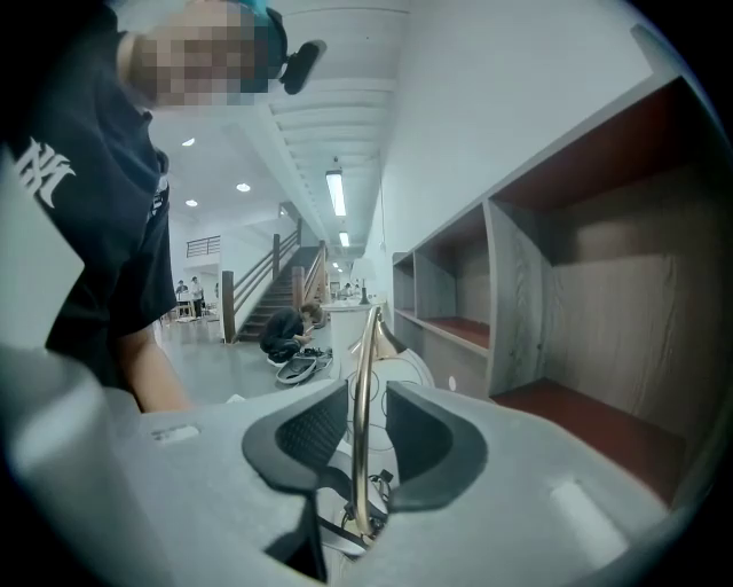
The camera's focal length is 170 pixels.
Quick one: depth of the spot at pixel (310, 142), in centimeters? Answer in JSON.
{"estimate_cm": 153.4}
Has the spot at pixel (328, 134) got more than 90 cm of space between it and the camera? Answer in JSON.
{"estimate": true}
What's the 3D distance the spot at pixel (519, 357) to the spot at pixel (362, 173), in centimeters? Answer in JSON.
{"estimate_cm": 262.8}
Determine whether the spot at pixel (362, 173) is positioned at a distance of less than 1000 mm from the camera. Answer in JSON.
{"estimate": false}
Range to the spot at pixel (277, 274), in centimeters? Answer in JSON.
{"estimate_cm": 435.8}
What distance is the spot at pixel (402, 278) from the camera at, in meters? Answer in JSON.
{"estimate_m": 0.795}
